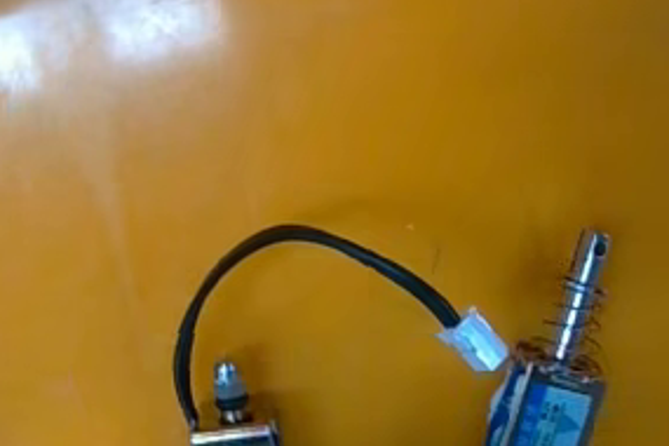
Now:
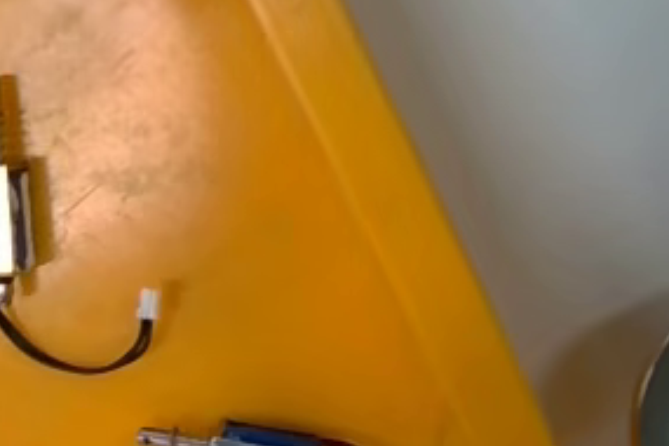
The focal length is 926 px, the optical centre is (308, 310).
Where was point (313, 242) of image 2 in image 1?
out of view
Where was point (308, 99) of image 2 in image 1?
out of view
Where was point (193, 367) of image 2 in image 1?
out of view
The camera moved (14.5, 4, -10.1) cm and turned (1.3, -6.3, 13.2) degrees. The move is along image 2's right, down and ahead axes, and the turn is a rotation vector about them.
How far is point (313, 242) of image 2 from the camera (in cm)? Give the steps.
Same point in image 1: out of view, so can't triangulate
Depth ≈ 25.7 cm
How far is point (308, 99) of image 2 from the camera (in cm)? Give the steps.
Same point in image 1: out of view, so can't triangulate
Depth ≈ 18.3 cm
